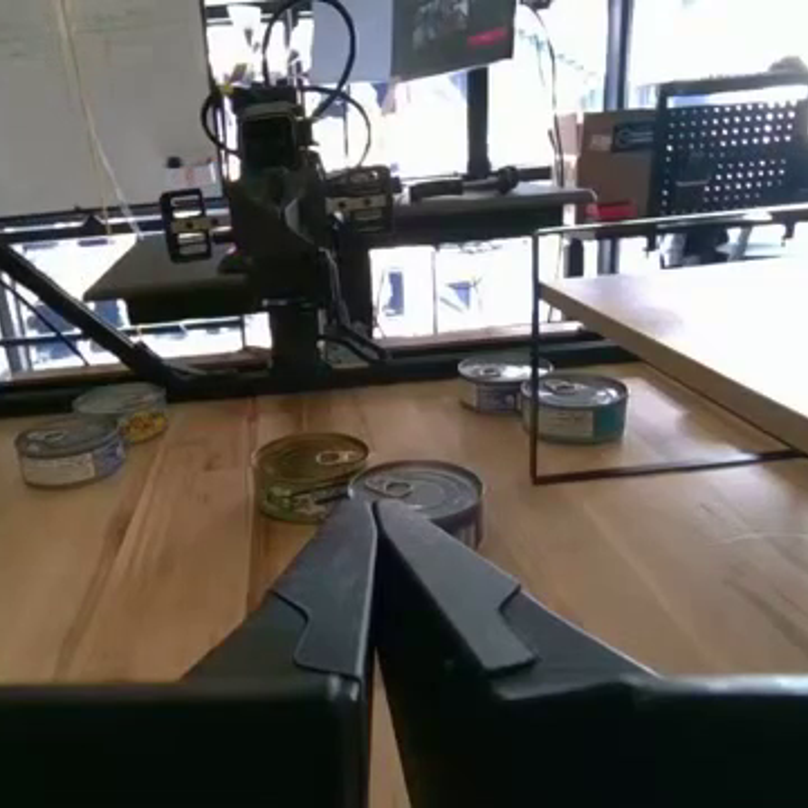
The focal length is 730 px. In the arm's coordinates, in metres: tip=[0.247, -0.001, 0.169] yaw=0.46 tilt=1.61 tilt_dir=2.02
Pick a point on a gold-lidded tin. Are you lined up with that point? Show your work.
Gold-lidded tin: pixel (308, 463)
Where the gripper would land if lowered straight down: below the picture
Error right in the picture ≈ -0.022 m
Error up in the picture ≈ 0.381 m
Picture right, in the arm's axes = (cos(yaw), sin(yaw)) = (cos(0.46), sin(0.46)) = (0.896, 0.444)
Picture up, in the arm's axes = (-sin(yaw), cos(yaw)) = (-0.444, 0.896)
Move = error right × picture right + error up × picture up = -0.022 × (0.896, 0.444) + 0.381 × (-0.444, 0.896) = (-0.189, 0.332) m
Target = tip + move = (0.247, -0.001) + (-0.189, 0.332) = (0.058, 0.331) m
Length of the move = √((-0.189)² + 0.332²) = 0.382 m
Lined up (within 0.02 m)? 0.382 ≥ 0.02, so no
